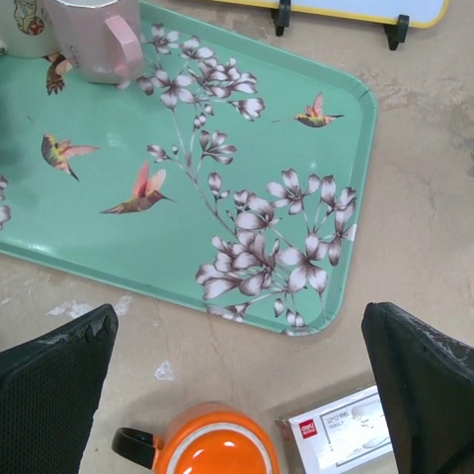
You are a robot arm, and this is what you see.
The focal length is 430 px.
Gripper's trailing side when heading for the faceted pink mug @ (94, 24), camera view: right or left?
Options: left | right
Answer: right
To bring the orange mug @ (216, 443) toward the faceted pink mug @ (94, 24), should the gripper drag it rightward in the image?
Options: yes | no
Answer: no
